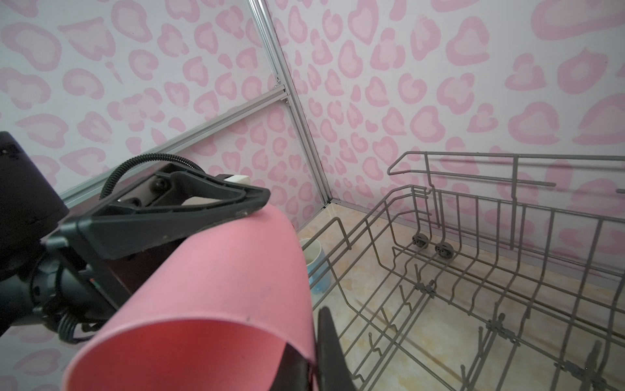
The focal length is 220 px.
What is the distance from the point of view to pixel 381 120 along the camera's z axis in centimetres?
52.5

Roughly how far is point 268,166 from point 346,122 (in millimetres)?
283

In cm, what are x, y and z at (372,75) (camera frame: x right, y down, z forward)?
(13.6, -25.1, 48.3)

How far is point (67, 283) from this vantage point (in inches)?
5.08

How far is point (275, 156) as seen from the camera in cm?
72.7

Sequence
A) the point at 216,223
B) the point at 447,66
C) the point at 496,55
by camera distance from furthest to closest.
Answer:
the point at 447,66 > the point at 496,55 > the point at 216,223

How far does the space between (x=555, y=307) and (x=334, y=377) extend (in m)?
0.474

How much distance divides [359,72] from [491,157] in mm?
313

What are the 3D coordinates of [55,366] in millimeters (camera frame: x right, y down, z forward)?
(-572, 354, 487)

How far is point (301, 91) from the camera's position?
0.675 meters

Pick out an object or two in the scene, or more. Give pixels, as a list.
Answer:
- light-blue mug [321,285]

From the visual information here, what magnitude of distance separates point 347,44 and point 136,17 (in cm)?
45.9

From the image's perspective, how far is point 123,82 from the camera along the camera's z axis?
0.474m

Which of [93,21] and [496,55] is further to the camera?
[93,21]

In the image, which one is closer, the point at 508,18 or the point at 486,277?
the point at 508,18

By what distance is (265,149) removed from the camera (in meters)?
0.700

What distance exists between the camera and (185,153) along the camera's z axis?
57.2 cm

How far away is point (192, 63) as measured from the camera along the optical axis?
21.35 inches
